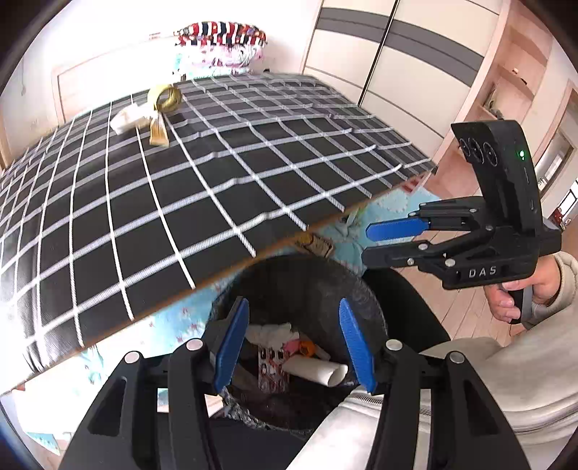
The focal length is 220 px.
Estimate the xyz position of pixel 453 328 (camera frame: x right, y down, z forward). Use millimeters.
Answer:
(933, 474, 991)

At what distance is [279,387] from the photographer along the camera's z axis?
1.087 feet

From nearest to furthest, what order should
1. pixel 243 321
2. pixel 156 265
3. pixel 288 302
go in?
pixel 243 321 → pixel 156 265 → pixel 288 302

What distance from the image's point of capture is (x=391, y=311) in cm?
41.5

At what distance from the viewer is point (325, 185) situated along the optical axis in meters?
0.223

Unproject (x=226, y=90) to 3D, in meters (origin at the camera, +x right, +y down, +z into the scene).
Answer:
(-0.134, -0.306, 0.341)

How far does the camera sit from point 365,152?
29.5 cm

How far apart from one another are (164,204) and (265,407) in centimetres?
26.5

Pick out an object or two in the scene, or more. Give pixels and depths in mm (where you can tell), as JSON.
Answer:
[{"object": "tabletop", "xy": [202, 181], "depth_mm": 191}, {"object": "tan packet", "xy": [158, 136], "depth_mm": 205}, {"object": "patterned wrapper", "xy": [273, 371], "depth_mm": 344}, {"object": "white crumpled wrapper", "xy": [128, 119]}, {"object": "gold tape roll", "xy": [168, 98]}, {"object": "white cardboard tube", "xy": [318, 371], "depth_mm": 308}]

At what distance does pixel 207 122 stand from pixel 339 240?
41.3 centimetres

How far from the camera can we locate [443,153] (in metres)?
1.268

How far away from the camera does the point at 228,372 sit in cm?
7.3

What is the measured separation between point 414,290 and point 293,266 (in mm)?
332

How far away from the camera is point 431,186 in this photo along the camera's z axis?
5.270 ft

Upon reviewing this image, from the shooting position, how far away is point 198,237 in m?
0.156

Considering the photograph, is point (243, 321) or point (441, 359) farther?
point (243, 321)

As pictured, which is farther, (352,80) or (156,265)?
(352,80)

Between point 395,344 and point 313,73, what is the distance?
2569 millimetres
